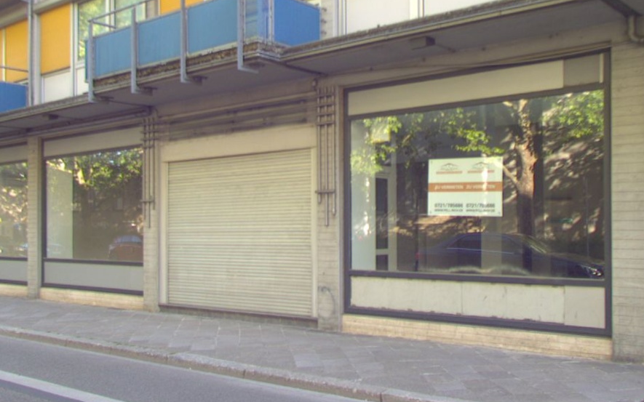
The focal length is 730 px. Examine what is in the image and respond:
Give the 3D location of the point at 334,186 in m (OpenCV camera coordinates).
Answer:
(0.16, -0.20, 10.09)

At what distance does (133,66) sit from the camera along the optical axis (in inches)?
424

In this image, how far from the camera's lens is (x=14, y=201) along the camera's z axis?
1883 cm

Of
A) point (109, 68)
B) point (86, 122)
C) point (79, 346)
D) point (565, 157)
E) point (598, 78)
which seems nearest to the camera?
point (598, 78)

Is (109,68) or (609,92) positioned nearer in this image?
(609,92)

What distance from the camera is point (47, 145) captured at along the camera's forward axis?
15058 millimetres

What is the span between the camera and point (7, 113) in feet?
46.7

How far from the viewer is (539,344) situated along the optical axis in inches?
331

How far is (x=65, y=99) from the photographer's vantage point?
48.1 ft

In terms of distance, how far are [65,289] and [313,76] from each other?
745 centimetres

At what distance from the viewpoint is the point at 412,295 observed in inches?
374

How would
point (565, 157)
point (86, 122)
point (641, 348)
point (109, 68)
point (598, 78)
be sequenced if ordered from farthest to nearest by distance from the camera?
1. point (565, 157)
2. point (86, 122)
3. point (109, 68)
4. point (598, 78)
5. point (641, 348)

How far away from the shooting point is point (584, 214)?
2204 centimetres

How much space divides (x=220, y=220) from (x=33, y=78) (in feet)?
21.0

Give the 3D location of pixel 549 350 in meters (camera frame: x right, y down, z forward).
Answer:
(2.57, 1.65, 8.33)

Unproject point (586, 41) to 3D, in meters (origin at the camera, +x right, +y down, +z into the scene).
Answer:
(2.88, -1.70, 8.16)

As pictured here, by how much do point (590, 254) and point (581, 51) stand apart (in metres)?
14.9

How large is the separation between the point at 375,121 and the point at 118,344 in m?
4.66

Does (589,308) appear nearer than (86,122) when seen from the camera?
Yes

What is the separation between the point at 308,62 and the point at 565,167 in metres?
9.31

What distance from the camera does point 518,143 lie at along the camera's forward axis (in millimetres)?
14567

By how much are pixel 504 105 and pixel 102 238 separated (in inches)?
583
